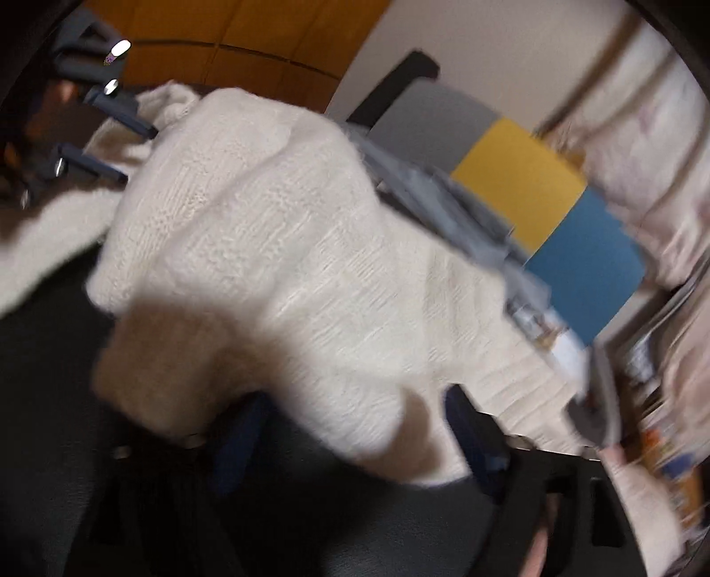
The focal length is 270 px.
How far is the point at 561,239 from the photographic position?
66.9 cm

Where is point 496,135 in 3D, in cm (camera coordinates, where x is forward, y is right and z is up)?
(69.5, 48.5, 59.9)

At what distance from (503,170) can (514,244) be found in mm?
259

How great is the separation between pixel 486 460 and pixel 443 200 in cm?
74.6

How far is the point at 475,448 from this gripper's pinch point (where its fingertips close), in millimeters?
66

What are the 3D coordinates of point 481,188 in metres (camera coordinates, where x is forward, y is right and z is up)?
(0.762, 0.415, 0.399)

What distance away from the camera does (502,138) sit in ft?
2.261

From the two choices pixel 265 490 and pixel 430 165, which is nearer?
pixel 265 490

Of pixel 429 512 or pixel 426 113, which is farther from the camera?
pixel 426 113

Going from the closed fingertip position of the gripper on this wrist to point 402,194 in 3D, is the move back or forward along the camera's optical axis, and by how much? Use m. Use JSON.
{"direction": "forward", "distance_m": 0.551}

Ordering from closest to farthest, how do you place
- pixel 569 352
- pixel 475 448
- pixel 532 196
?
pixel 475 448 < pixel 569 352 < pixel 532 196

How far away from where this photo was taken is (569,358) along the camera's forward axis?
569mm

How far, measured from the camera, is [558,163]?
0.629 metres

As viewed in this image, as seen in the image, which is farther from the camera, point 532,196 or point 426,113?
point 426,113

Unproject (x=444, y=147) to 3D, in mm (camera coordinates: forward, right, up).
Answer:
(787, 313, 567)

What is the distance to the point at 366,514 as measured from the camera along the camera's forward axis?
4.11 inches

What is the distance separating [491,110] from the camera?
69.2cm

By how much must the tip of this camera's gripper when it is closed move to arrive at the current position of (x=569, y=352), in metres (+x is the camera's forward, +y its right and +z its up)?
(0.458, 0.607, -0.080)

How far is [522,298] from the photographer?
581 millimetres

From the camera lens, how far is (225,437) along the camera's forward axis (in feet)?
0.224

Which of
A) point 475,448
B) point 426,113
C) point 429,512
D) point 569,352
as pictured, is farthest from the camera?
point 426,113

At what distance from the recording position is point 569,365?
555 mm

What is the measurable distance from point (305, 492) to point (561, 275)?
0.929 metres

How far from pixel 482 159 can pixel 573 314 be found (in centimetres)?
60.0

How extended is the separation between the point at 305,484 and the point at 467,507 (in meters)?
0.106

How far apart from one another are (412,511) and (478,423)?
0.073m

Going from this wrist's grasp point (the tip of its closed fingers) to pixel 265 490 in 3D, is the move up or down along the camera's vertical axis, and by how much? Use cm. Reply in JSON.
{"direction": "down", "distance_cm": 3.9}
